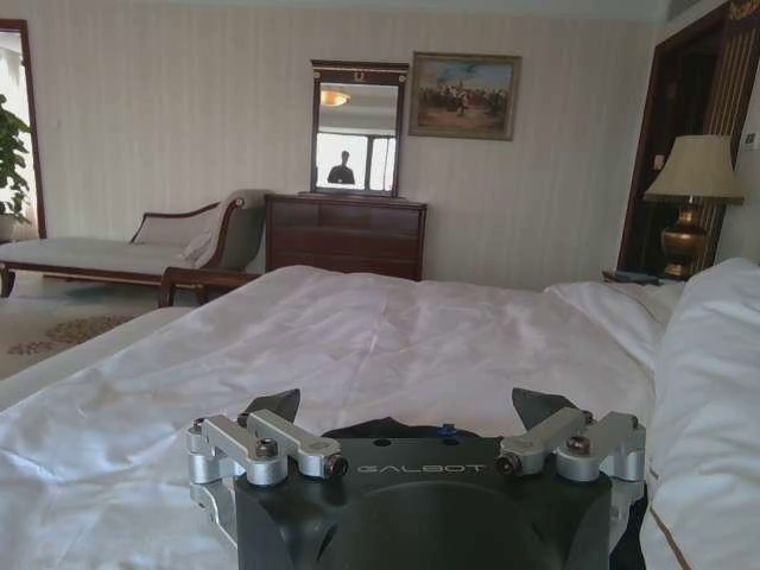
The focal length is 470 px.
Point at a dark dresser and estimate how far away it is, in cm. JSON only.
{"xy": [349, 234], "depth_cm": 334.8}
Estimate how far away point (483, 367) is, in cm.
96.2
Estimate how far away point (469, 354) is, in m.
1.03
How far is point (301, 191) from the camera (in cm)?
379.2
